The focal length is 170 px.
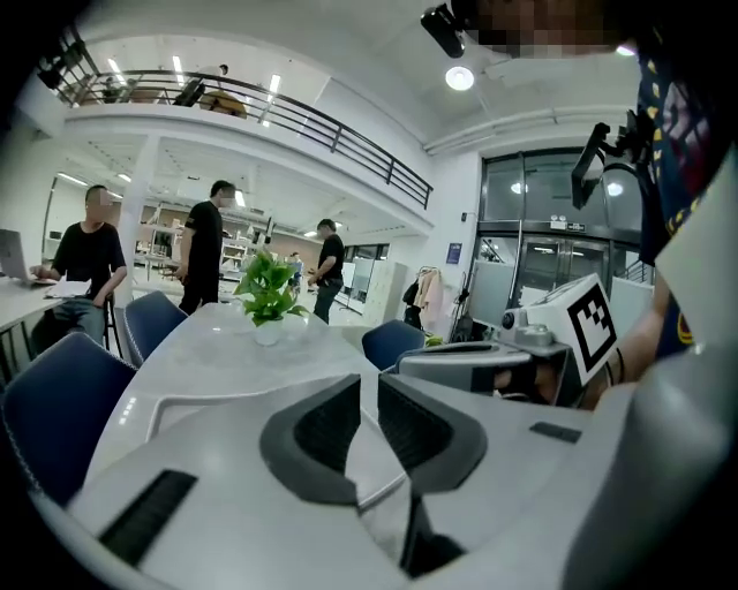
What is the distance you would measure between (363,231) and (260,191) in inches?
131.58

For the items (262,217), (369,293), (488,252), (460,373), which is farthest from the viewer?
(369,293)

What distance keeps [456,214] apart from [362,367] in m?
4.018

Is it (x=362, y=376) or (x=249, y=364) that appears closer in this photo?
(x=249, y=364)

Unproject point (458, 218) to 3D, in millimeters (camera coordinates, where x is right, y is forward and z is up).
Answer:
(1978, 3411, 1592)

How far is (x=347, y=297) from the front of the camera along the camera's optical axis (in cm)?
622.0

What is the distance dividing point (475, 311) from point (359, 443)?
365.4 cm

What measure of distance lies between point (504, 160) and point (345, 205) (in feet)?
12.779

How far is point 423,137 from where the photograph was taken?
139.12 inches

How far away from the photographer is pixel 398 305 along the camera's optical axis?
4.493 m

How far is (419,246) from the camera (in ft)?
13.900

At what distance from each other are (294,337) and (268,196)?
4504 mm

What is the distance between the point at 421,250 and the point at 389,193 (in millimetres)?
1690

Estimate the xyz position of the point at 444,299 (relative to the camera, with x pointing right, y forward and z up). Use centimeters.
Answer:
(156.8, 339.9, -17.1)

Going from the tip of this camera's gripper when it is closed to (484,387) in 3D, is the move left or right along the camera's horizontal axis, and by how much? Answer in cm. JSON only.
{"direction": "right", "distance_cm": 7.4}

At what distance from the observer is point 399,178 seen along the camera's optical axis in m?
3.449

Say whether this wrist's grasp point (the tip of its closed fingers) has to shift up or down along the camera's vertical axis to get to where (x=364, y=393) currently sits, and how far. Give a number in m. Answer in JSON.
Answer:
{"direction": "down", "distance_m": 0.226}

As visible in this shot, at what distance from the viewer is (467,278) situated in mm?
3317

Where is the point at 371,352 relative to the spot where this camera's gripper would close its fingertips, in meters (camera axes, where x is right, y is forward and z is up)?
(0.015, 0.917, -0.322)

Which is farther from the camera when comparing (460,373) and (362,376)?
(362,376)

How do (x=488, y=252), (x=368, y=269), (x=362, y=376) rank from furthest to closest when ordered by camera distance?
(x=368, y=269), (x=488, y=252), (x=362, y=376)

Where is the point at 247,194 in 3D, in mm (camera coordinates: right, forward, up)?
(-2851, 3316, 2288)

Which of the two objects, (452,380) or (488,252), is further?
(488,252)

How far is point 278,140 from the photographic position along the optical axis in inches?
70.40

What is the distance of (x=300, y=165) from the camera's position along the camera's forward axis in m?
2.132

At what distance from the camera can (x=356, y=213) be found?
4289 mm

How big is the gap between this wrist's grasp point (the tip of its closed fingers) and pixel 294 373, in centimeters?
42.9
